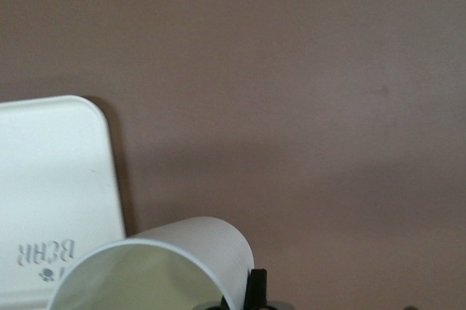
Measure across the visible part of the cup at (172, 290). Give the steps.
True size: about 7.3 cm
Endpoints: (54, 292), (245, 289)
Size in the image = sqrt((245 - 54)^2 + (292 - 289)^2) = 191 px
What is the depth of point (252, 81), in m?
0.324
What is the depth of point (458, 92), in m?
0.320
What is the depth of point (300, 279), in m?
0.348
